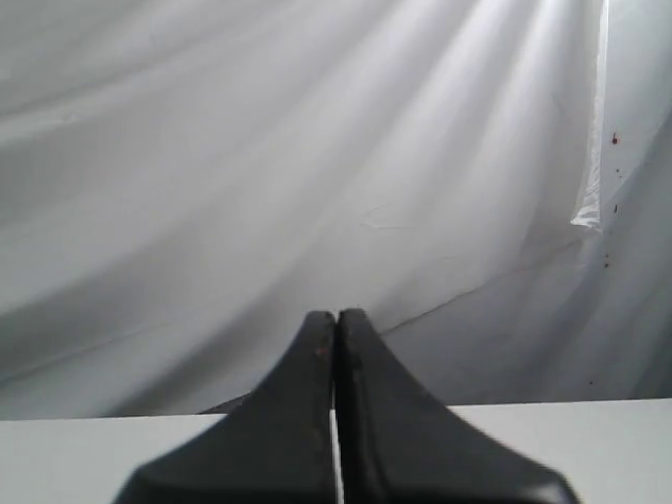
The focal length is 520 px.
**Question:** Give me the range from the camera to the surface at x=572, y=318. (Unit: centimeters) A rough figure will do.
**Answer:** 110 centimeters

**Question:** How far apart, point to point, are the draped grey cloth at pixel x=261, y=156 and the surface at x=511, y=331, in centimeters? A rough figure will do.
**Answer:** 61 centimeters

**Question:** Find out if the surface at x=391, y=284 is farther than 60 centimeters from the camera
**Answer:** Yep

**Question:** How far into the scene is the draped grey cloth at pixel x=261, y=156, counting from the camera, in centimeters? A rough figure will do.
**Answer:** 90 centimeters

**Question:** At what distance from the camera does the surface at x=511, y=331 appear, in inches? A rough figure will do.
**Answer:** 43 inches

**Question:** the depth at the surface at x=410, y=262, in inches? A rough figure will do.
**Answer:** 40 inches

